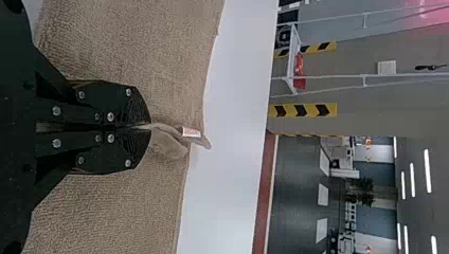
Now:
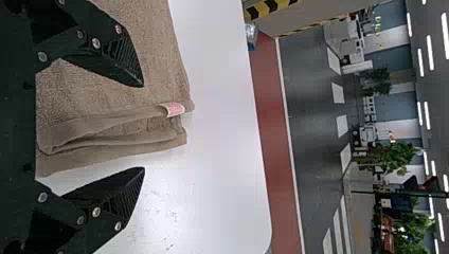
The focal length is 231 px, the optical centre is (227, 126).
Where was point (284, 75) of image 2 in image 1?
[276, 170]
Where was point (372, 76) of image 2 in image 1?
[357, 184]
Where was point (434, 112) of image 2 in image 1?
[413, 240]
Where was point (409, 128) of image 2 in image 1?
[387, 249]
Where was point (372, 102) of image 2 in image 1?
[354, 209]
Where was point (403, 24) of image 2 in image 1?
[390, 145]
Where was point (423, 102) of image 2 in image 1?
[402, 225]
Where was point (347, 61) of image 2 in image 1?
[337, 165]
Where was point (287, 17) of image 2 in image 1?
[291, 123]
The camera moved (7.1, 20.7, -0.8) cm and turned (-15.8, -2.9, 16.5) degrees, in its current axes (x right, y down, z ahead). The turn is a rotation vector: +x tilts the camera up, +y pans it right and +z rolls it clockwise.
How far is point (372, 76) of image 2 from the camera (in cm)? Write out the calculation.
Same point in image 1: (357, 184)
Lens distortion: small
With the camera's turn undone = (357, 184) rotated by (15.8, 2.9, -16.5) degrees = (374, 79)
Shift in y = 79 - 76 = 3 px, too small to triangulate
Estimated depth ≈ 1118.7 cm
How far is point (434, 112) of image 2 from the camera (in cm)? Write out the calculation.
Same point in image 1: (413, 240)
Lens distortion: small
With the camera's turn undone = (413, 240) rotated by (15.8, 2.9, -16.5) degrees = (436, 117)
Shift in y = 117 - 112 = 5 px, too small to triangulate
Estimated depth ≈ 808.4 cm
